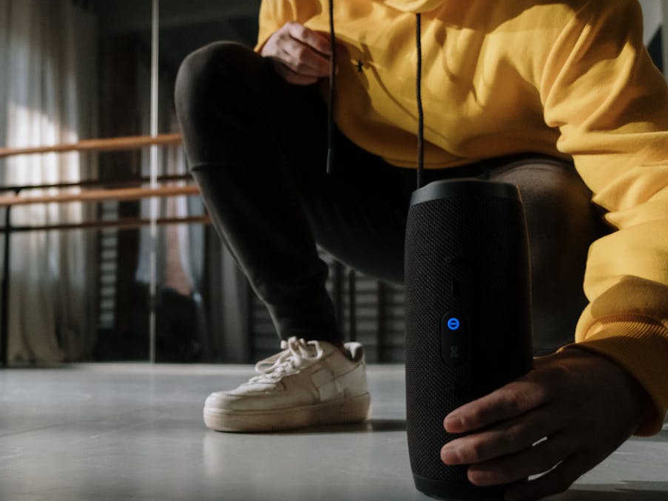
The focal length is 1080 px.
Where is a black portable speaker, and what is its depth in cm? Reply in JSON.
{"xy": [460, 315], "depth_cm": 81.1}
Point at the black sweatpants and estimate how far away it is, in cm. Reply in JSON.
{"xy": [349, 202], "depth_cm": 144.9}
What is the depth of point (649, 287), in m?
0.820
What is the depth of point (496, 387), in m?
0.805
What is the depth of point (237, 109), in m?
1.387
